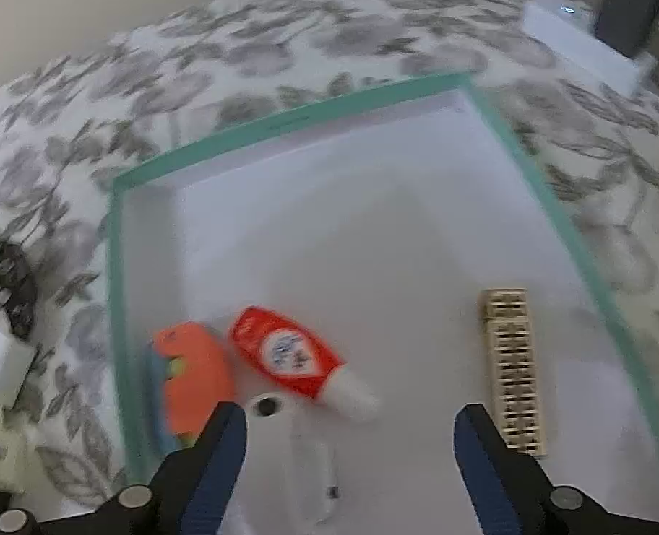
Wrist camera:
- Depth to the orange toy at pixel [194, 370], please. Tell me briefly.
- The orange toy at pixel [194, 370] sits about 19.0 centimeters away.
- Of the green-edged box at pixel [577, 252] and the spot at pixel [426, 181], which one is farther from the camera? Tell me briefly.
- I think the spot at pixel [426, 181].
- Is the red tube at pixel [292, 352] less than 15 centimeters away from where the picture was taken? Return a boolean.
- False
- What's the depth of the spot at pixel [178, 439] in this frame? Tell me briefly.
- Close to 17.8 centimeters.
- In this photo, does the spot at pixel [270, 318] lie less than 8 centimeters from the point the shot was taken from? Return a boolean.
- False
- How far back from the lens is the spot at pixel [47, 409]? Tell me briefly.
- The camera is 21.3 centimeters from the spot at pixel [47, 409].
